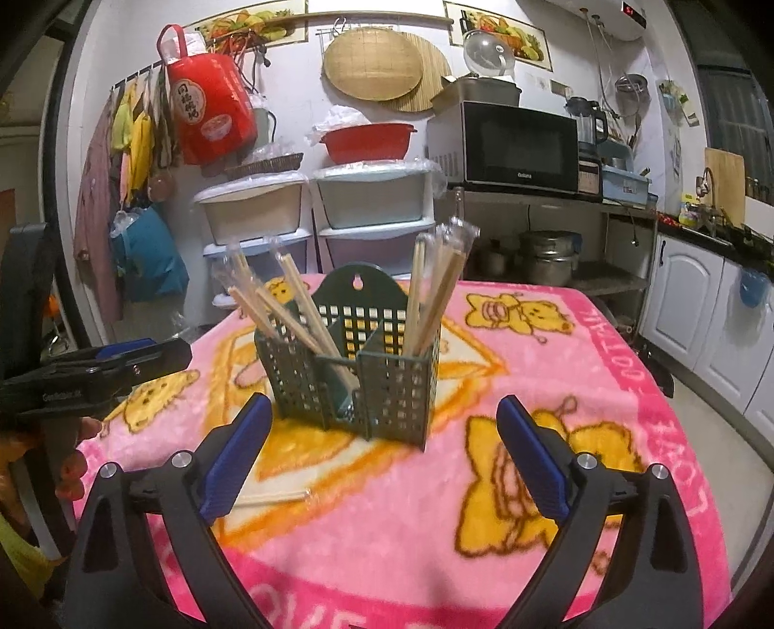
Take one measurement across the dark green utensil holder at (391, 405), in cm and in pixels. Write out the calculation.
Actual size ≈ 17.5 cm
Edges: (333, 428), (364, 264)
Size in the image = √((364 − 333)² + (428 − 264)²) = 167 px
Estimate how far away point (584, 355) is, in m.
0.381
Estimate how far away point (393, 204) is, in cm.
77.8
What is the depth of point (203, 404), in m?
0.338
